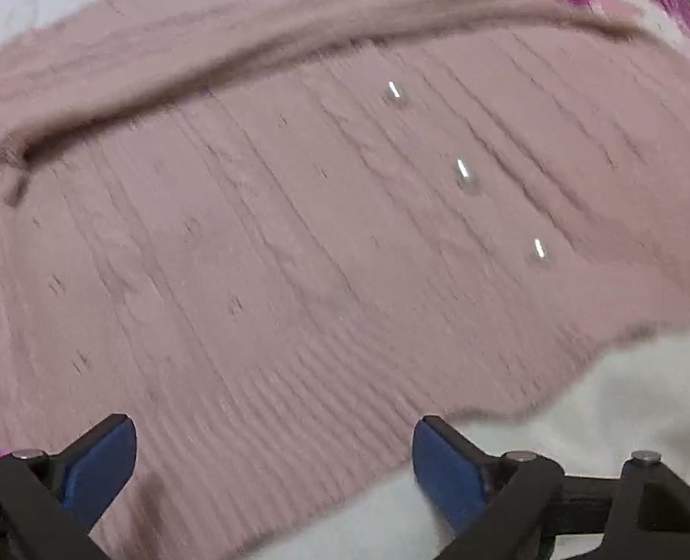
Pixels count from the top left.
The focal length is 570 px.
Operator: Compute the depth of the dusty-pink knitted cardigan located at (x=311, y=240) in camera coordinates.
Robot: around 24.7 cm
Operator: Any idea how far point (x=147, y=87) is from the dusty-pink knitted cardigan located at (x=311, y=240)?
Robot: around 15.3 cm
Operator: If I'm looking through this camera, how far away is point (x=537, y=187)?
Robot: around 26.7 cm
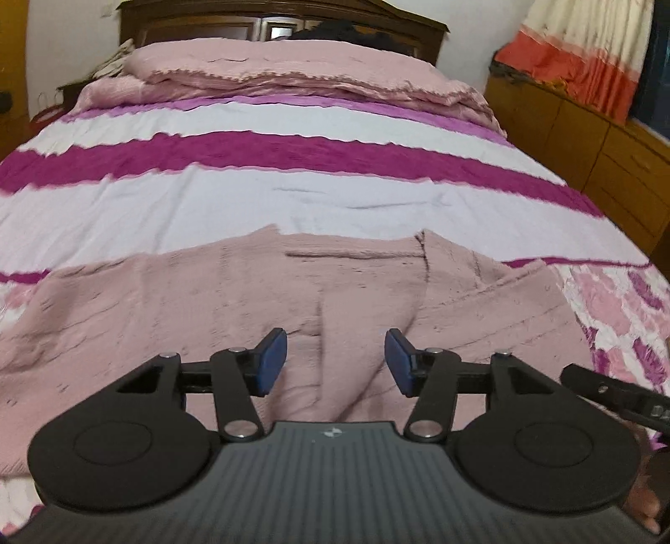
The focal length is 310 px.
Operator: Compute the depth of the pink sweater located at (x=292, y=301) in camera coordinates.
Robot: around 23.8 cm
Operator: Any idea how far point (x=184, y=35) is from the pink sweater located at (x=292, y=301)?
Robot: around 195.7 cm
Operator: If I'm looking through this camera, how far away is point (x=478, y=268)?
Robot: around 30.2 cm
